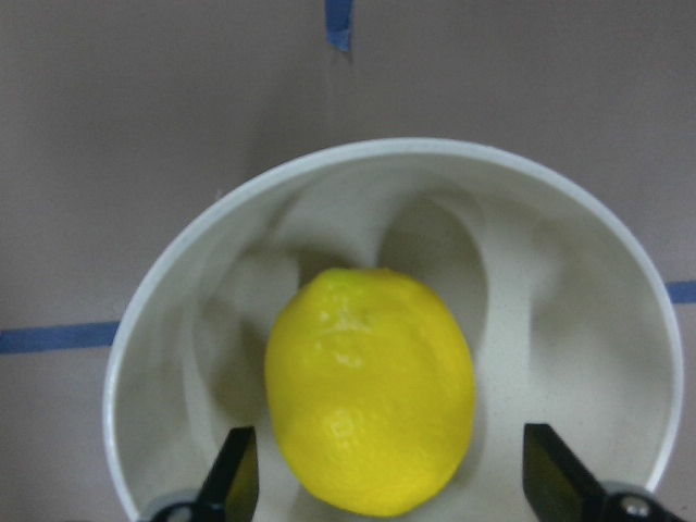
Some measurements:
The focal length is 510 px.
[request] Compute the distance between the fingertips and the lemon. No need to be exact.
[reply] 4cm.
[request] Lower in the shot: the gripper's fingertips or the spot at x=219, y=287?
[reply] The gripper's fingertips.
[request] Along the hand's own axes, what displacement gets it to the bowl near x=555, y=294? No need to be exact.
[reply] 6cm to the right, then 5cm up, then 1cm forward.
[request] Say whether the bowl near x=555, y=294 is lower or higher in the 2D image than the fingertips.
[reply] Higher.
